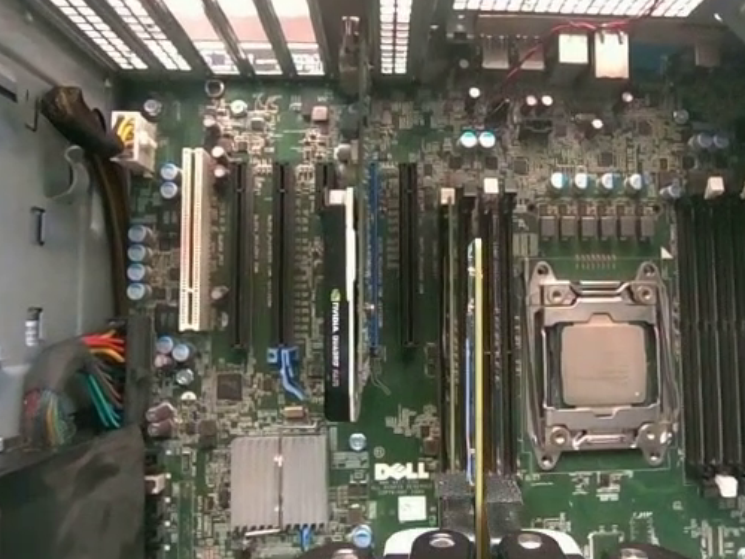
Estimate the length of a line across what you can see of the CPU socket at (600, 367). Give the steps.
True size ~ 8.3 cm
Opposite edges: (600, 282), (600, 449)
Apparent size = 449 - 282 = 167 px
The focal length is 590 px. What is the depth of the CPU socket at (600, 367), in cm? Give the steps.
Depth = focal length * true size / apparent size = 590 * 8.3 / 167 = 29.3 cm
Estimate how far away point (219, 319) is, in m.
0.285
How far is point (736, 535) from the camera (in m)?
0.298
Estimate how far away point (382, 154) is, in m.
0.298
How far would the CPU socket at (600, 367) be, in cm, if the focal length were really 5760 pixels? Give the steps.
Depth = focal length * true size / apparent size = 5760 * 8.3 / 167 = 286.3 cm
